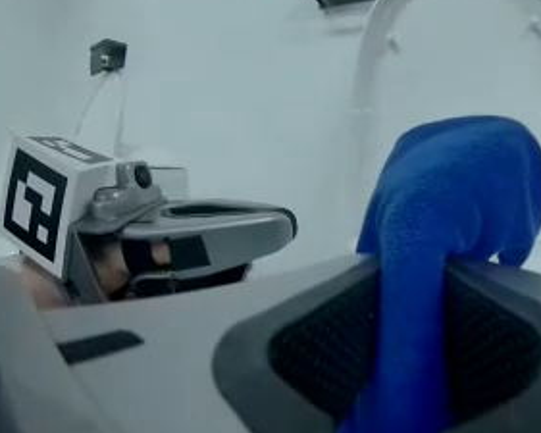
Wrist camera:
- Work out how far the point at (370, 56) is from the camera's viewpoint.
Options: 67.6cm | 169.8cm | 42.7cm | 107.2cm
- 42.7cm
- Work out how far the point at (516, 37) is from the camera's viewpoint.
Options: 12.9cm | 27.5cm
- 27.5cm
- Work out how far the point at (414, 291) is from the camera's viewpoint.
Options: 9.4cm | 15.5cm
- 9.4cm
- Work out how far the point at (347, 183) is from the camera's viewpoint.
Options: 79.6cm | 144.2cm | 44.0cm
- 44.0cm
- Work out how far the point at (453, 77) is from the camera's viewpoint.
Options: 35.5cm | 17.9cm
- 35.5cm
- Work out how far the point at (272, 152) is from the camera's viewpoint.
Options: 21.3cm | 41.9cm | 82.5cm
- 82.5cm
